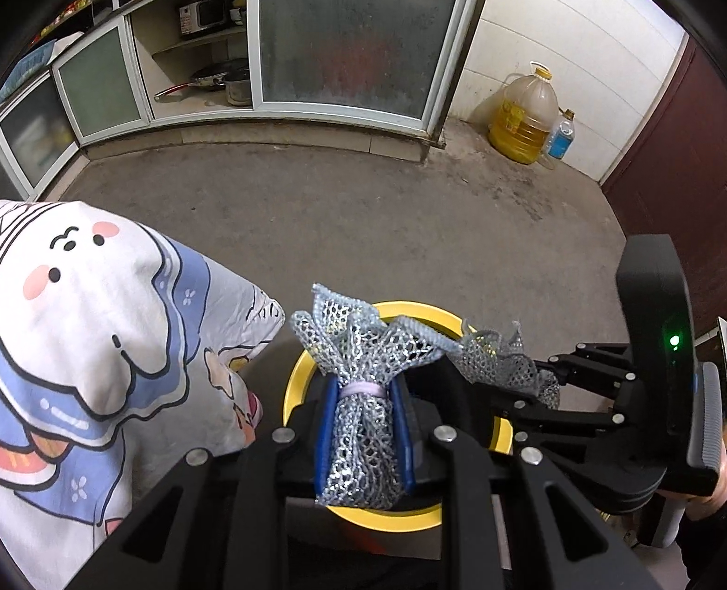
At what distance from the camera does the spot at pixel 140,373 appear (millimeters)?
roughly 117 mm
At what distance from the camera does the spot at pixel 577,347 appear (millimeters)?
roughly 163 mm
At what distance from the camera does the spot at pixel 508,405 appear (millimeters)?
roughly 143 mm
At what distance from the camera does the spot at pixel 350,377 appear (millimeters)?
roughly 111 mm
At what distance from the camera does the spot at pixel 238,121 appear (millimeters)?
roughly 832 mm
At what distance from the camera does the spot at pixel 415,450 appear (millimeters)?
roughly 70 mm
